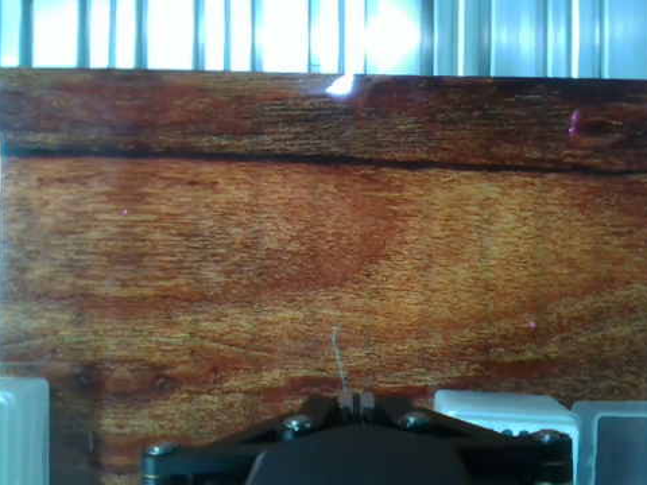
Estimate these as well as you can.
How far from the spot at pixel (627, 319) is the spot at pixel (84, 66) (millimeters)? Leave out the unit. 418
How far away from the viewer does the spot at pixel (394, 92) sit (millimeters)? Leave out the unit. 424
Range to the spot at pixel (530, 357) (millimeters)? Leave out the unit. 419
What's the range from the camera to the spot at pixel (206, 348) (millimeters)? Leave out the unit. 432
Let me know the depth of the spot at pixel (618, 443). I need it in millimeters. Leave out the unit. 374
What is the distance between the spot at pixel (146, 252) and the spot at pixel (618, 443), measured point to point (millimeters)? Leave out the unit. 336
